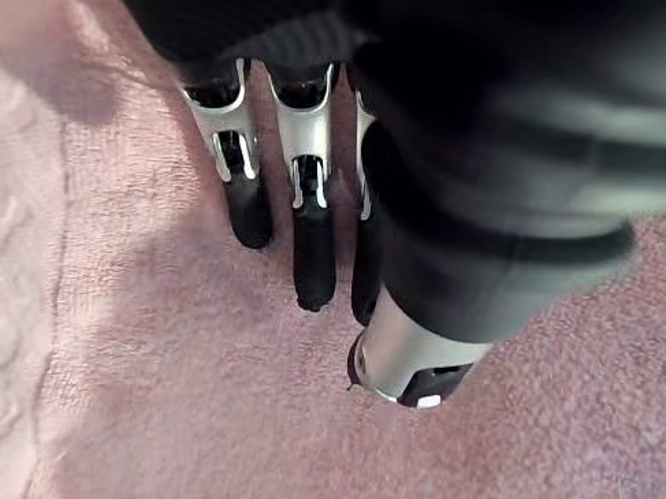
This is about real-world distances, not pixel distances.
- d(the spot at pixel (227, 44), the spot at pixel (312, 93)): 5.1 centimeters
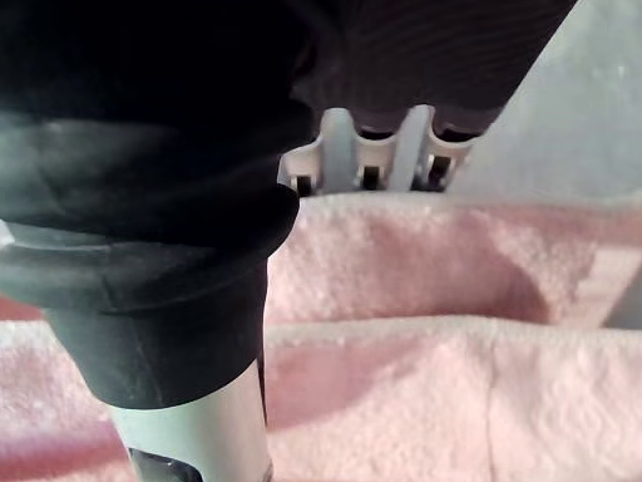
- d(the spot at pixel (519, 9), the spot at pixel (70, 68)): 6.4 centimeters
